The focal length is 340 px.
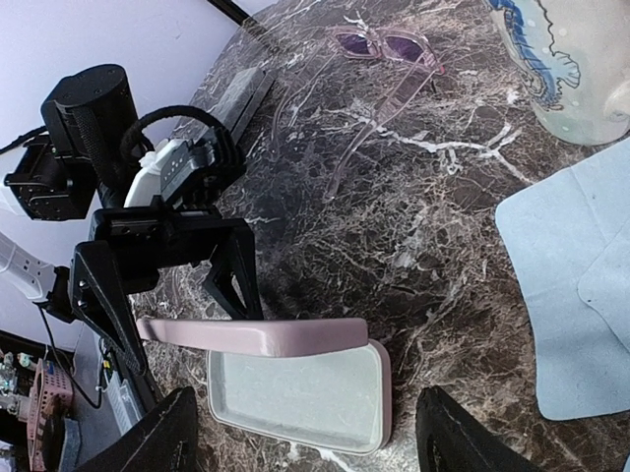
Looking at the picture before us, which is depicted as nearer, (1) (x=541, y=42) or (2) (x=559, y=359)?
(1) (x=541, y=42)

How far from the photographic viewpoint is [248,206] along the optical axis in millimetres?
355

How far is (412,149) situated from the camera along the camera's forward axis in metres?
0.234

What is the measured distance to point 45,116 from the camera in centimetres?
18.8

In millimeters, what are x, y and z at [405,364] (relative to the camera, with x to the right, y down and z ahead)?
(57, 73, 179)

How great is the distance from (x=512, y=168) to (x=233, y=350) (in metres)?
0.183

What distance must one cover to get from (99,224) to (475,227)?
0.228m

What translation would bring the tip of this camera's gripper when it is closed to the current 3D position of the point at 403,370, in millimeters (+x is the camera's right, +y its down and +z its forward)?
(56, 25, 85)

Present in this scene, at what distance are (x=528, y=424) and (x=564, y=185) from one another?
127mm

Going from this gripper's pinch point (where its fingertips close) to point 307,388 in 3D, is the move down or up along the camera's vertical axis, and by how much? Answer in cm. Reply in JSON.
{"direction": "down", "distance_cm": 5.1}

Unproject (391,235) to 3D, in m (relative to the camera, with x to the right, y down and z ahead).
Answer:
(0.057, -0.001, 0.220)

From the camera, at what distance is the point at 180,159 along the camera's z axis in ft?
0.564

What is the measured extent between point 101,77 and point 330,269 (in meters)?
0.225

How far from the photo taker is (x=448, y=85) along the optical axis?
0.758ft

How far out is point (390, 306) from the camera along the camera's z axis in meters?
0.201

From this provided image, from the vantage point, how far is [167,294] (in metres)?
0.416

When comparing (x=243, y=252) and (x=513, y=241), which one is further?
(x=243, y=252)

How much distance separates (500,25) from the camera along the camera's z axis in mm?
115

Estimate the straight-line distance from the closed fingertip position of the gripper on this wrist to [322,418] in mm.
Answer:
123

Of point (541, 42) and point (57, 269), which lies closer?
point (541, 42)

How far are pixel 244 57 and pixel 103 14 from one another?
1.295 feet

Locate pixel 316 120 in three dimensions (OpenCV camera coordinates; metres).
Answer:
(0.011, -0.119, 0.331)

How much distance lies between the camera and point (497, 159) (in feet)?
0.604

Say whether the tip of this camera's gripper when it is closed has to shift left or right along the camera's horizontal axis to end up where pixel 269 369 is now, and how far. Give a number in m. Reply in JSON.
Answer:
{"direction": "left", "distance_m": 0.028}

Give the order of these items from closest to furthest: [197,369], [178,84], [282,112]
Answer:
[197,369], [282,112], [178,84]

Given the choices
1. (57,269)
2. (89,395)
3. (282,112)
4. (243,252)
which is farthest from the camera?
(89,395)

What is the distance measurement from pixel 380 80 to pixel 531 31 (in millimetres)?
200
